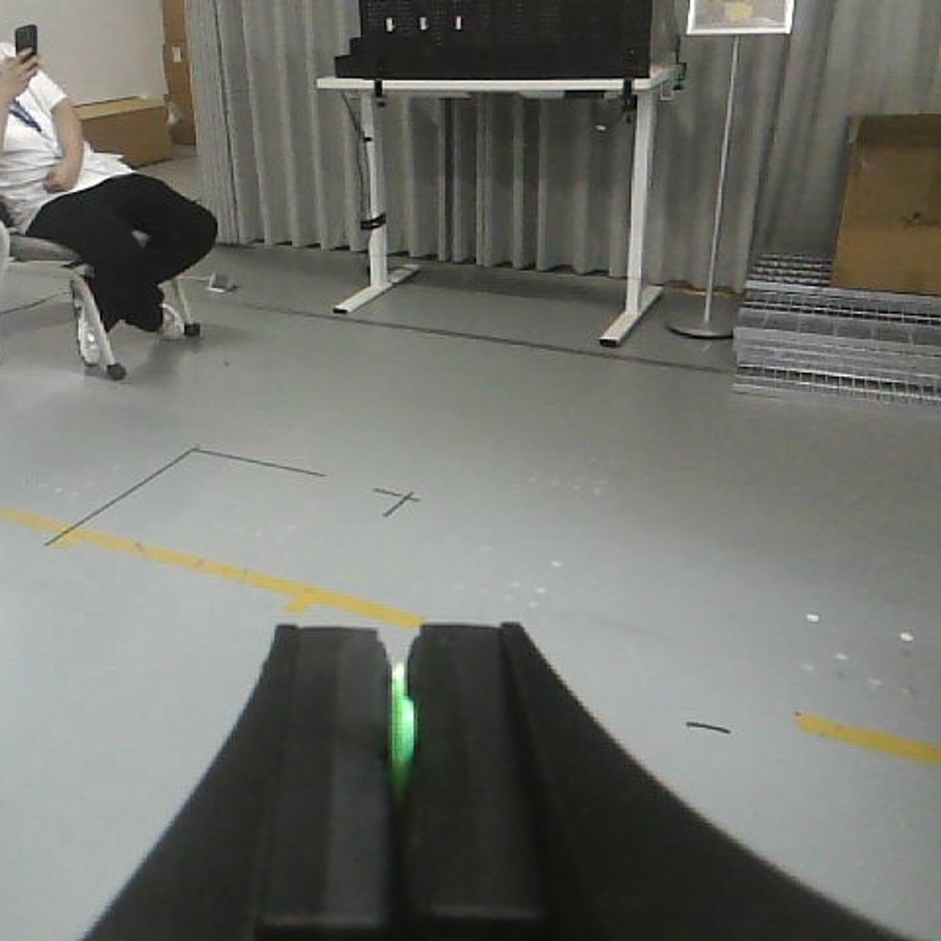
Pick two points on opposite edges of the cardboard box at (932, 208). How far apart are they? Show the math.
Real size ≈ 51.9 cm
Edge pixels: (926, 292), (939, 116)
Size in pixels = √((939 − 926)² + (292 − 116)²) = 176 px
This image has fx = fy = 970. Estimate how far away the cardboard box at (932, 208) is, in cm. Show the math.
Distance = focal length × real size / size in pixels = 970 × 51.9 / 176 = 286.0 cm
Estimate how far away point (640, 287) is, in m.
3.396
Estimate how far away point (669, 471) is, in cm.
238.2
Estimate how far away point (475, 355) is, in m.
3.177
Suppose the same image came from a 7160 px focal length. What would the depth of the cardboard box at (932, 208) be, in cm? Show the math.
Distance = focal length × real size / size in pixels = 7160 × 51.9 / 176 = 2111.4 cm
